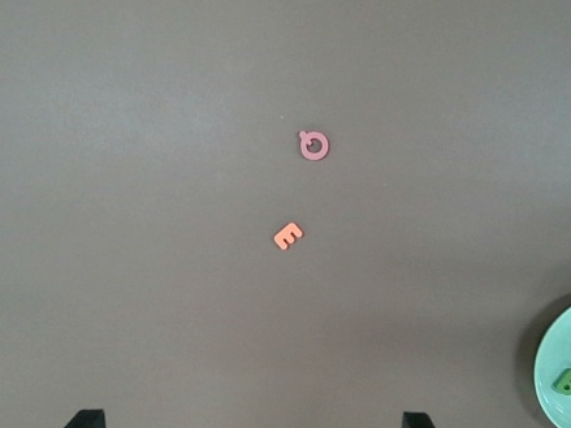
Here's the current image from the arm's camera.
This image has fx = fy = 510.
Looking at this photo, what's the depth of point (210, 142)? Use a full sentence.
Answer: Point (210, 142) is at a depth of 61.3 centimeters.
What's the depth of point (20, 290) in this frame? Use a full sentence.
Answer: The z-distance from the camera to point (20, 290) is 63.6 centimeters.
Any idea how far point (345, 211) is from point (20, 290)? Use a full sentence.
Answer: As the crow flies, point (345, 211) to point (20, 290) is 42.4 centimeters.
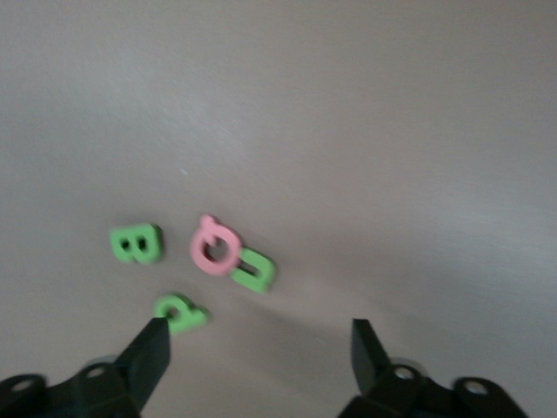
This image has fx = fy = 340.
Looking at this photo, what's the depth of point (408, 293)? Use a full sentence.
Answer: Point (408, 293) is at a depth of 22.0 centimeters.
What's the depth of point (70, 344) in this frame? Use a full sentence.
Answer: The z-distance from the camera to point (70, 344) is 24.2 centimeters.
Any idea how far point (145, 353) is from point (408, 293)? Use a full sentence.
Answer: As the crow flies, point (145, 353) to point (408, 293) is 16.4 centimeters.
